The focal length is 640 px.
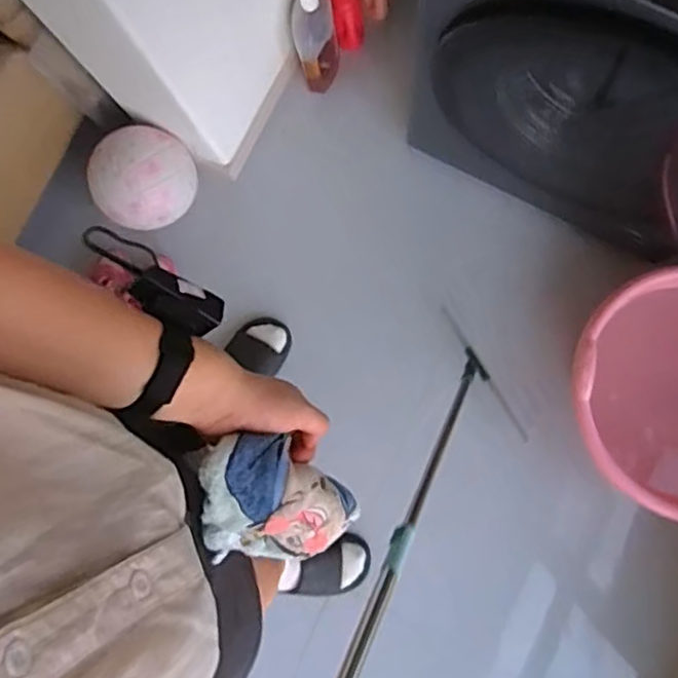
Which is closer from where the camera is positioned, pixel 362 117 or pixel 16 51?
pixel 16 51

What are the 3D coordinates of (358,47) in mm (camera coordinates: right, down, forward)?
(43, -653, 1373)

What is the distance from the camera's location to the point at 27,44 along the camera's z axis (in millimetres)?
1003

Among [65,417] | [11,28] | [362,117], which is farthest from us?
[362,117]

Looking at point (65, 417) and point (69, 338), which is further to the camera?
point (69, 338)

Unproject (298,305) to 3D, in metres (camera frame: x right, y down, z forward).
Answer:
(-0.093, -0.086, 1.532)

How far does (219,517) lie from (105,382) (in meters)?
0.161

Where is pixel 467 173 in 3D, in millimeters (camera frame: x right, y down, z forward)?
(283, -366, 1357)

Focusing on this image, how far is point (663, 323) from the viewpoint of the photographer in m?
1.322

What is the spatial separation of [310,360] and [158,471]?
1.130 metres

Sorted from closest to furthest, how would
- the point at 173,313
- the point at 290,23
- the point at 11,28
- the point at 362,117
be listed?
the point at 173,313
the point at 11,28
the point at 290,23
the point at 362,117

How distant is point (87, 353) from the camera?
1.420 ft

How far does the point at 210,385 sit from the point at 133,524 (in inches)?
6.12

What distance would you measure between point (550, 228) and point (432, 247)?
0.861ft

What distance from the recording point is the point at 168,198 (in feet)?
4.209

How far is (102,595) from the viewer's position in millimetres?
329

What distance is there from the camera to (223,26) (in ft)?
3.430

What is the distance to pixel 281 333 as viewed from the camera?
1.325 m

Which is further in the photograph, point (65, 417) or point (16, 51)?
point (16, 51)

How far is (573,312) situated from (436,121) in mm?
539

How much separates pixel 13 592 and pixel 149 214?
108.2 centimetres

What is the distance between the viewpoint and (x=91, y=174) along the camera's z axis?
121.1cm

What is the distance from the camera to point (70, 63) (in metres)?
1.088
